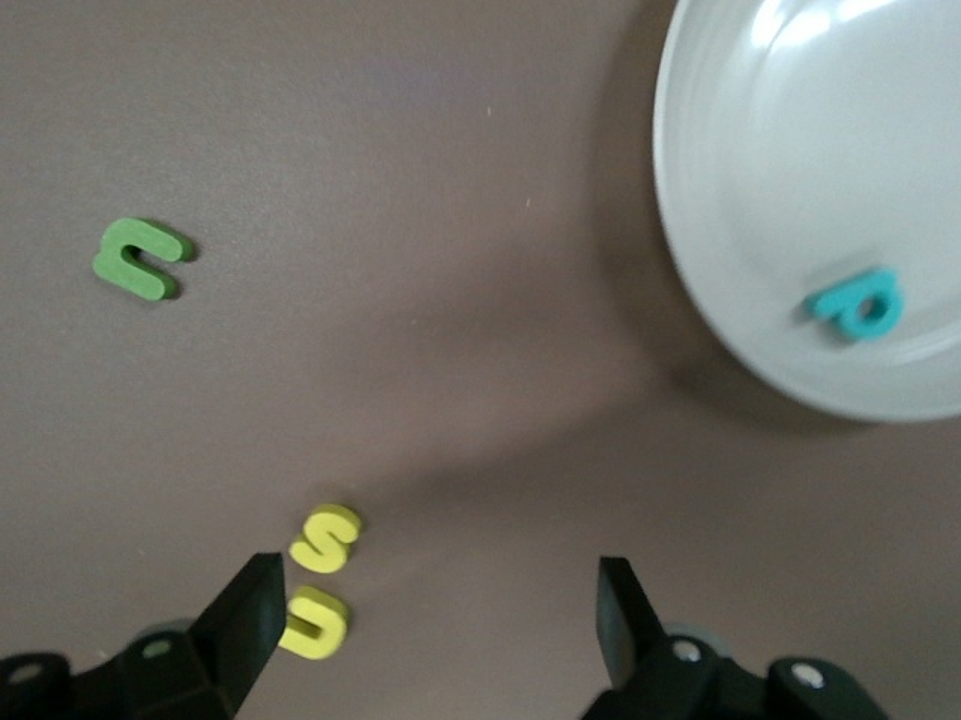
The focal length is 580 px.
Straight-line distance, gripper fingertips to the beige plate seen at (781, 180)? 176 millimeters
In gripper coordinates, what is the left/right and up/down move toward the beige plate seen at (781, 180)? right 117 millimeters / up 119 millimeters
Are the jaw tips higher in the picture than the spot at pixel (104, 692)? yes
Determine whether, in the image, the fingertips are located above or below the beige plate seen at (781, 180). below
